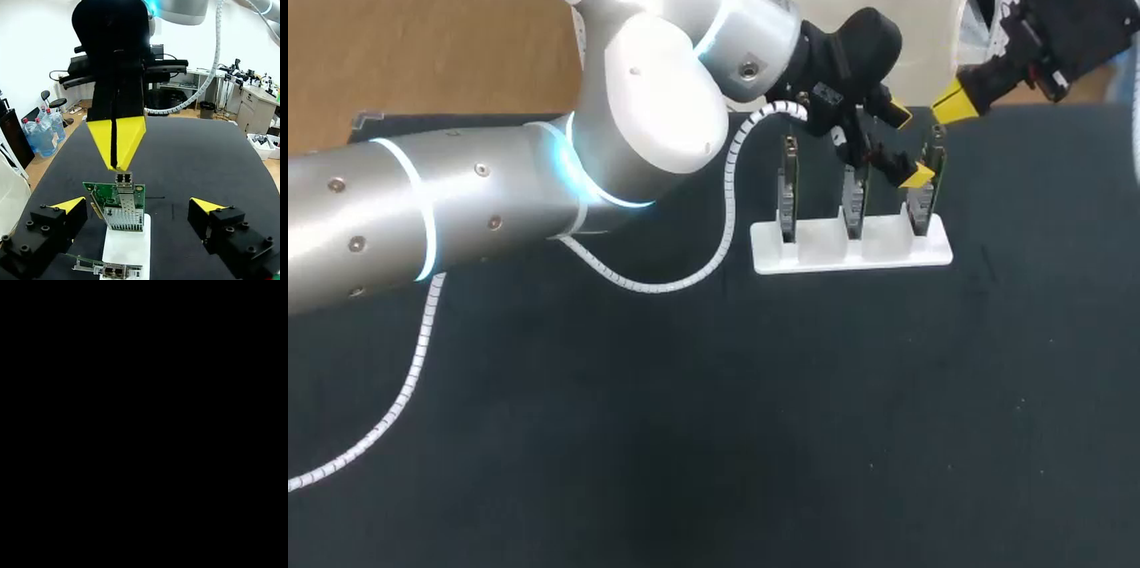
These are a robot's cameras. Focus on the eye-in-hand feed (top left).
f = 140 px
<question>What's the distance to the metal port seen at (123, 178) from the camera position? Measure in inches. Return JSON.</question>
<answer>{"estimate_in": 5.0}</answer>
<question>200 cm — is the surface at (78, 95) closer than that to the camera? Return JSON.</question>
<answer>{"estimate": false}</answer>
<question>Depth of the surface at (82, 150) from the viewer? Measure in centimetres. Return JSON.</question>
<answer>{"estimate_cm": 41.4}</answer>
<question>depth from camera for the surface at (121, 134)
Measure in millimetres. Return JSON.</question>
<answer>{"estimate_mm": 102}</answer>
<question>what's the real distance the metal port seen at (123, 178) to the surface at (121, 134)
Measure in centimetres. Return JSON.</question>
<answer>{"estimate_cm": 4.8}</answer>
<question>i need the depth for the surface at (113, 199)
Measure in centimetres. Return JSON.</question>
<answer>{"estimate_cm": 14.9}</answer>
